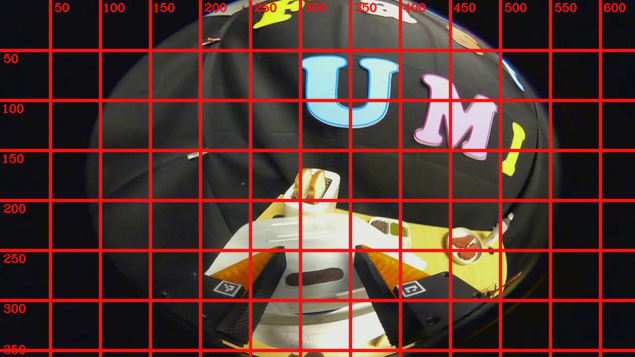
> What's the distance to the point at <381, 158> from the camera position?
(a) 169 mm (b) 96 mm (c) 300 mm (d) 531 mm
d
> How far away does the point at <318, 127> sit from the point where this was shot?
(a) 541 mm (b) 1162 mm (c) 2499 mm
a
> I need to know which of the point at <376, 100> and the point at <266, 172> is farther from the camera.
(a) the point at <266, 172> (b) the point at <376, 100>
a
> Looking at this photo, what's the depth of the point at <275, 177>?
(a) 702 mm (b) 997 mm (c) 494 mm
a
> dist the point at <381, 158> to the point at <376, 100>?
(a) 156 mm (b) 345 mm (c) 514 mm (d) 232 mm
d
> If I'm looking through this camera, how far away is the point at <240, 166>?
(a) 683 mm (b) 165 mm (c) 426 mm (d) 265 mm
a
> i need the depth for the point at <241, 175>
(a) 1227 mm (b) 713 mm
b
